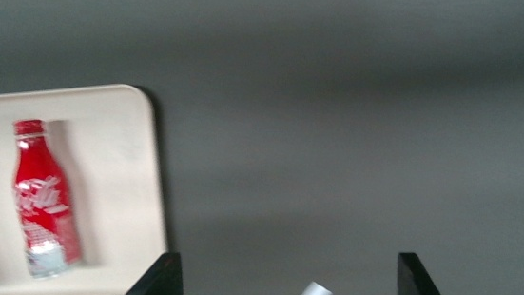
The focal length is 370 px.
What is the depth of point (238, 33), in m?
0.429
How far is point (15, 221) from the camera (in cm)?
47.6
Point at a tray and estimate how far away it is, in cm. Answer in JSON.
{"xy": [125, 181], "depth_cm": 45.4}
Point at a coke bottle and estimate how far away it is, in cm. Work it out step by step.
Pixel: (39, 207)
Endpoints: (26, 121), (58, 272)
Apparent size = √((58 − 26)² + (272 − 121)²) = 154 px
True size ≈ 18.2 cm
Depth = focal length × true size / apparent size = 370 × 18.2 / 154 = 43.7 cm
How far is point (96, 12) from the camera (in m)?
0.444
